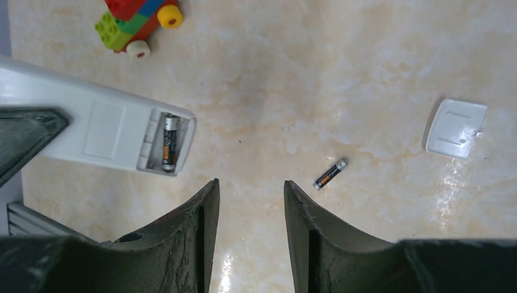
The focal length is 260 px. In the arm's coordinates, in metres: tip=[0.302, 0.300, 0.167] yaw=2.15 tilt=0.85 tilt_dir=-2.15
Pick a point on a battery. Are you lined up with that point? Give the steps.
Battery: pixel (341, 164)
Spot straight below the gripper: (311, 153)
Gap right in the picture ≈ 0.033 m
Gap up in the picture ≈ -0.008 m
Picture right, in the arm's axes = (cos(yaw), sin(yaw)) = (cos(2.15), sin(2.15)) = (-0.547, 0.837)
Picture up, in the arm's axes = (-sin(yaw), cos(yaw)) = (-0.837, -0.547)
Move = gap right × picture right + gap up × picture up = 0.033 × (-0.547, 0.837) + (-0.008) × (-0.837, -0.547) = (-0.011, 0.032) m
Goal = tip + move = (0.302, 0.300) + (-0.011, 0.032) = (0.291, 0.332) m
Length of the move = √((-0.011)² + 0.032²) = 0.034 m
Lined up (within 0.02 m)? 0.034 ≥ 0.02, so no
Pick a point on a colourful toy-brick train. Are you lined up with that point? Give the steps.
Colourful toy-brick train: pixel (131, 18)
Spot straight below the gripper: (311, 153)
Gap right in the picture ≈ -0.193 m
Gap up in the picture ≈ 0.148 m
Picture right, in the arm's axes = (cos(yaw), sin(yaw)) = (cos(2.15), sin(2.15)) = (-0.547, 0.837)
Picture up, in the arm's axes = (-sin(yaw), cos(yaw)) = (-0.837, -0.547)
Move = gap right × picture right + gap up × picture up = -0.193 × (-0.547, 0.837) + 0.148 × (-0.837, -0.547) = (-0.018, -0.242) m
Goal = tip + move = (0.302, 0.300) + (-0.018, -0.242) = (0.284, 0.058) m
Length of the move = √((-0.018)² + (-0.242)²) = 0.243 m
Lined up (within 0.02 m)? 0.243 ≥ 0.02, so no
